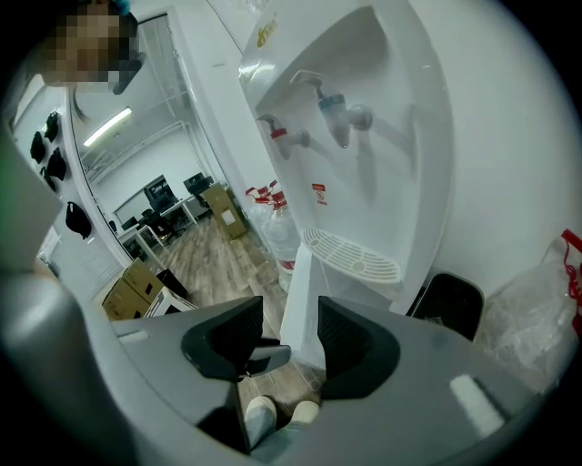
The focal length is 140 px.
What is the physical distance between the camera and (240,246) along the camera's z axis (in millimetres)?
1426

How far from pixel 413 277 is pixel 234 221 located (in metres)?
1.68

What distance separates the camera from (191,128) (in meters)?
2.94

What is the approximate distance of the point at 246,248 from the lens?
1.32 meters

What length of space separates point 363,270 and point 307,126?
24.3cm

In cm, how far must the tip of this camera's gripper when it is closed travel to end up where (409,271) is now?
16.0

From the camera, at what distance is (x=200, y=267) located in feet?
4.49

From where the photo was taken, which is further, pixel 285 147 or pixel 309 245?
pixel 309 245

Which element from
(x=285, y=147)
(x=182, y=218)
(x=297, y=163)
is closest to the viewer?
(x=285, y=147)

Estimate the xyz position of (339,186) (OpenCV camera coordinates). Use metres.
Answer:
(0.079, -0.073, 0.204)

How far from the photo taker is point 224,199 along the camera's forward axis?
144.1cm

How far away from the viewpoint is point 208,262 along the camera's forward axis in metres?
1.39

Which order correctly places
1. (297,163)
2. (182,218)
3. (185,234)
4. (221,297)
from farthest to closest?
(182,218), (185,234), (221,297), (297,163)

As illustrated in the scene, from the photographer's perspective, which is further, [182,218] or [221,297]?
[182,218]

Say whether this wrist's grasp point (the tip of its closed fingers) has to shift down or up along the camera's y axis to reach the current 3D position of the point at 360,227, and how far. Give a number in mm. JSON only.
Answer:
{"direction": "up", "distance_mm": 59}

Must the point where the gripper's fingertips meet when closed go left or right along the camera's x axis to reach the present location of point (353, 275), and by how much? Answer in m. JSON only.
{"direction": "right", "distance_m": 0.106}

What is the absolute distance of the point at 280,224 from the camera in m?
0.52

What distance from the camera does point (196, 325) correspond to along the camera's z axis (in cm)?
5.0

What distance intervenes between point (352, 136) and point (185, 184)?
14.886 ft

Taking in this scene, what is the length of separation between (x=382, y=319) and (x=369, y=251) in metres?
0.18

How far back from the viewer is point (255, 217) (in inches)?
31.49

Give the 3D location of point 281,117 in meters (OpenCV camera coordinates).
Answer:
(-0.015, -0.201, 0.200)

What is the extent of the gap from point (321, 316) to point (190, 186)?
13.185ft

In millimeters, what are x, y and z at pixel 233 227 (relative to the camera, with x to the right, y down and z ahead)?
(-693, -58, 1594)

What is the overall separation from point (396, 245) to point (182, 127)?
17.160ft

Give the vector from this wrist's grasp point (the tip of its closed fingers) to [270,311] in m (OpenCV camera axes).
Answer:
(-0.099, 0.379, 0.568)

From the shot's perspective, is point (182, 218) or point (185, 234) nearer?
point (185, 234)
